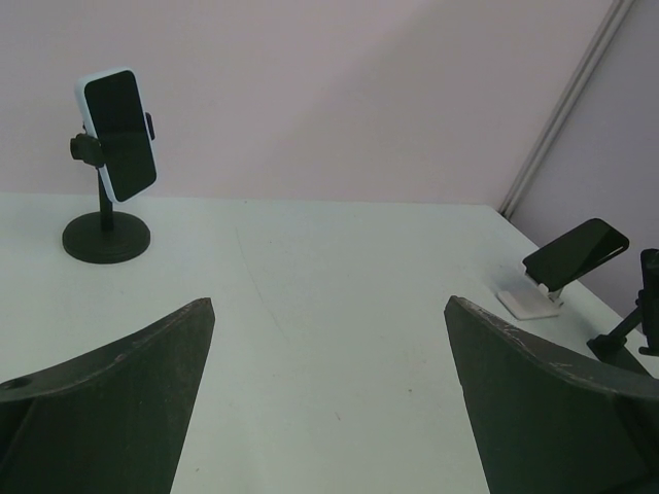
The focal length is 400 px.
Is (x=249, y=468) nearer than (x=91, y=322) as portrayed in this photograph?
Yes

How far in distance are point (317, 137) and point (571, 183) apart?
604 mm

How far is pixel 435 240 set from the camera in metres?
0.816

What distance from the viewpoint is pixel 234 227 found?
2.229 feet

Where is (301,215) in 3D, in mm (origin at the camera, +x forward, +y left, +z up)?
(763, 60, 66)

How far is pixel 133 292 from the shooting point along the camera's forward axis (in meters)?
0.514

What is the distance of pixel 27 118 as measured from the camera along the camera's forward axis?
0.558m

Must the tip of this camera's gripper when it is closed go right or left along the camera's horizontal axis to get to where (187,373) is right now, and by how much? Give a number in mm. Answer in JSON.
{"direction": "left", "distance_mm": 43}

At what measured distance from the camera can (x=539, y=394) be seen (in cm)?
8.1

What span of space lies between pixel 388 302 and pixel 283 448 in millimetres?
286

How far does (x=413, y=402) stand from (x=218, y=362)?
9.32 inches

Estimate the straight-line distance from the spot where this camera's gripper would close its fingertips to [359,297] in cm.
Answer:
47.3

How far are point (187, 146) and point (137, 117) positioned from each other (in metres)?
0.199

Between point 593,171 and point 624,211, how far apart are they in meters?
0.110

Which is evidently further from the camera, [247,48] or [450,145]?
[450,145]

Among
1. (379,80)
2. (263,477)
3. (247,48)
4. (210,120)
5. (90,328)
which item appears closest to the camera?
(263,477)

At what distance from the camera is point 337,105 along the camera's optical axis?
714mm

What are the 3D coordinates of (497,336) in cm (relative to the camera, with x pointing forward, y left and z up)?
(10.2, -4.2, -2.2)

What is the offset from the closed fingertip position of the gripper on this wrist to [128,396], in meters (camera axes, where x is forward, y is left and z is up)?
(-0.061, 0.043, -0.015)

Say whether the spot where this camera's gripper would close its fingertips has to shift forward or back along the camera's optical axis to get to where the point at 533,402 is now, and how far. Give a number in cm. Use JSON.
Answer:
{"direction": "back", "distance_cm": 6.6}

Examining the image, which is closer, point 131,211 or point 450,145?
point 131,211

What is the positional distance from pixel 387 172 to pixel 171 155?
426mm

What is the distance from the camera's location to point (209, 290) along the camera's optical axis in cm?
55.0

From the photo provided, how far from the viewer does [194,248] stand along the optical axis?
61.3 cm

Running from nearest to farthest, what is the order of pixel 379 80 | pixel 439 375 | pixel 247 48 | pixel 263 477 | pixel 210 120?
pixel 263 477 < pixel 439 375 < pixel 247 48 < pixel 210 120 < pixel 379 80

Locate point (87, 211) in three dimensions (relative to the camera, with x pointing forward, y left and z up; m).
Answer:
(0.619, 0.382, 0.060)

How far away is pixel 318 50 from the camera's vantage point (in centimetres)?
64.4
